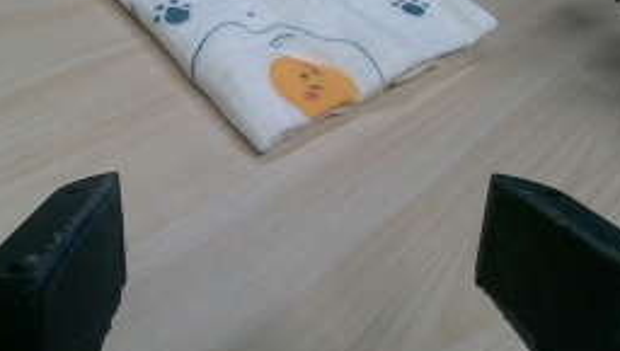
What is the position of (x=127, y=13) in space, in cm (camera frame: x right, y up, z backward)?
(-7.9, 7.0, -22.0)

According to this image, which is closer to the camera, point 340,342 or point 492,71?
point 340,342

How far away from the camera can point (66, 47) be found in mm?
197

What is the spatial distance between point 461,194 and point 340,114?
0.179ft

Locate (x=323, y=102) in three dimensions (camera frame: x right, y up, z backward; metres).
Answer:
(0.004, 0.027, -0.197)

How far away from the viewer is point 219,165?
17.7 centimetres

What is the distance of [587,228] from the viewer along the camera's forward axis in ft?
0.259

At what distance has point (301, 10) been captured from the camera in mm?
224

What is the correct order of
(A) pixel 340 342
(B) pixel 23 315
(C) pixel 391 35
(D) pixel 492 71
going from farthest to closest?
1. (D) pixel 492 71
2. (C) pixel 391 35
3. (A) pixel 340 342
4. (B) pixel 23 315

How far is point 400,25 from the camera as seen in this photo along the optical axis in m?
0.244

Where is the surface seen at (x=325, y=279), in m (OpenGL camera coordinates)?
(0.004, -0.031, -0.159)

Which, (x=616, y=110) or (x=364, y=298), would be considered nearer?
(x=364, y=298)

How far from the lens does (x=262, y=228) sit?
0.165 metres

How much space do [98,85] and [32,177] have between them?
0.048 meters

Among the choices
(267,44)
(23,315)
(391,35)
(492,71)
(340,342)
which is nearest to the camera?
(23,315)

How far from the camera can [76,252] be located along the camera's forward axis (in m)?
0.072

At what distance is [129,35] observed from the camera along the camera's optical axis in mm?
211

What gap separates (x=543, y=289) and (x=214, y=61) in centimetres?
14.4

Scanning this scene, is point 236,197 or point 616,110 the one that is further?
point 616,110

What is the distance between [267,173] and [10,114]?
0.089 m

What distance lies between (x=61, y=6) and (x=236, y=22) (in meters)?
0.076

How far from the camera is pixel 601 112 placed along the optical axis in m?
0.261
